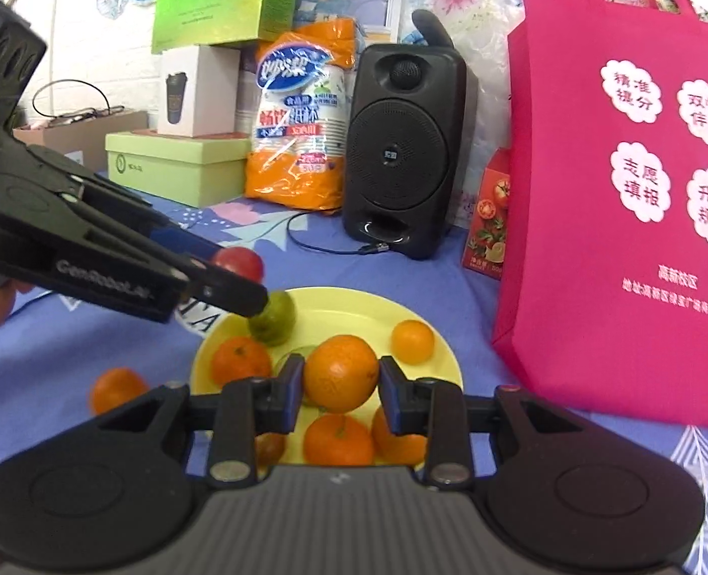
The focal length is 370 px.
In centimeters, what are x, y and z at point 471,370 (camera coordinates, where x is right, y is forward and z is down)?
(9.1, 27.4, 6.4)

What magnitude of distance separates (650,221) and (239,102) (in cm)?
60.8

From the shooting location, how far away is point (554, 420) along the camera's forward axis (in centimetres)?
7.4

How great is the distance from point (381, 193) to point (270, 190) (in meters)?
0.173

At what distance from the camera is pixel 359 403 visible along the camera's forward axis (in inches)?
5.08

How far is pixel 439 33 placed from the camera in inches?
13.70

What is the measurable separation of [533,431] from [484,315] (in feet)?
0.894

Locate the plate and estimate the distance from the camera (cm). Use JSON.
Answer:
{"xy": [350, 307], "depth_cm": 31.9}

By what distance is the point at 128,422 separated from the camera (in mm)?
69

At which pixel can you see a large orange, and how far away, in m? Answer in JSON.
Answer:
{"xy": [340, 374], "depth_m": 0.125}

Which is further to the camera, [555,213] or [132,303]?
[555,213]

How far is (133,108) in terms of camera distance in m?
0.692

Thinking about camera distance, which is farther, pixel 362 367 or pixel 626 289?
pixel 626 289

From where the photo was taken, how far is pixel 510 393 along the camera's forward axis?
8.7 cm

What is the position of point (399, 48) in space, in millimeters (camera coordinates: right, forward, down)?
(50, 327, -245)

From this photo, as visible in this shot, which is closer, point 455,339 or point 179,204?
point 455,339

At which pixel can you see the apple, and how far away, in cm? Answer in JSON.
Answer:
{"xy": [241, 260], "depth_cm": 18.8}

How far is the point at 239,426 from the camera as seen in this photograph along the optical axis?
71mm

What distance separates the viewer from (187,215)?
17.70 inches

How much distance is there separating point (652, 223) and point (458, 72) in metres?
0.228
